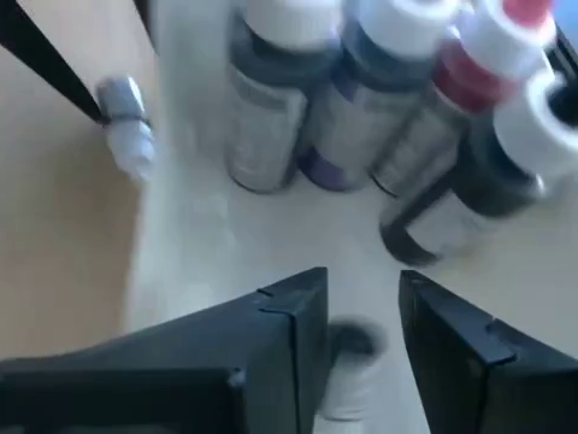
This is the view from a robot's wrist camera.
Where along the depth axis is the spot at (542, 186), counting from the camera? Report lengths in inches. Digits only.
4.4
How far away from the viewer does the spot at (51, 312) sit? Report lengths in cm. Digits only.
15.4
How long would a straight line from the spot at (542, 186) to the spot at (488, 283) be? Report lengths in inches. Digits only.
2.4
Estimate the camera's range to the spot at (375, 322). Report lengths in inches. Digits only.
6.5
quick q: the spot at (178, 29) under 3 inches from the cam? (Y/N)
N
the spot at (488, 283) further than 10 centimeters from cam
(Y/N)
Y
